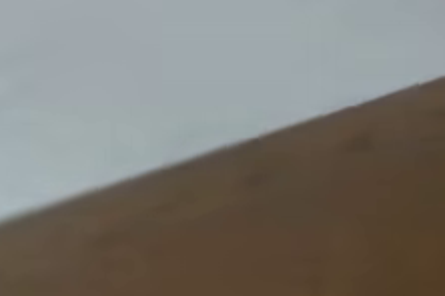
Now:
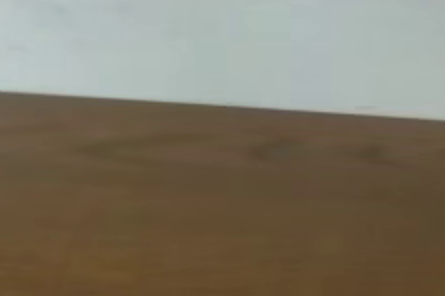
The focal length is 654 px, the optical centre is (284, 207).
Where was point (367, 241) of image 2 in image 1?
[382, 228]
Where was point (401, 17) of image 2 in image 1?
[343, 4]
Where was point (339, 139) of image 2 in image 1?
[329, 140]
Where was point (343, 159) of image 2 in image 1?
[338, 158]
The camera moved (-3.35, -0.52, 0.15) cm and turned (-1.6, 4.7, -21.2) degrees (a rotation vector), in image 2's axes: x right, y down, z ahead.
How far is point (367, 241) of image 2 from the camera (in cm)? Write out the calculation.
Match in image 1: (382, 228)
Lens distortion: small
Corrected for the turn = (382, 228) rotated by (1.6, -4.7, 21.2) degrees = (318, 234)
Parallax in x = 318 - 367 = -49 px
Pixels from centre = 318 - 284 = 34 px
Depth = (focal length × move right - pixels from centre × move ahead) / parallax = (654 × (-3.35) - 34 × 0.15) / (-49) = (-2190.9 - 5.1) / (-49) = -2196 / (-49) = 44.8 cm
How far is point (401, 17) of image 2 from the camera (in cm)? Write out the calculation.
Match in image 1: (343, 4)
Lens distortion: small
Corrected for the turn = (343, 4) rotated by (1.6, -4.7, 21.2) degrees = (363, 11)
Parallax in x = 363 - 401 = -38 px
Pixels from centre = 363 - 284 = 79 px
Depth = (focal length × move right - pixels from centre × move ahead) / parallax = (654 × (-3.35) - 79 × 0.15) / (-38) = (-2190.9 - 11.85) / (-38) = -2202.75 / (-38) = 58.0 cm
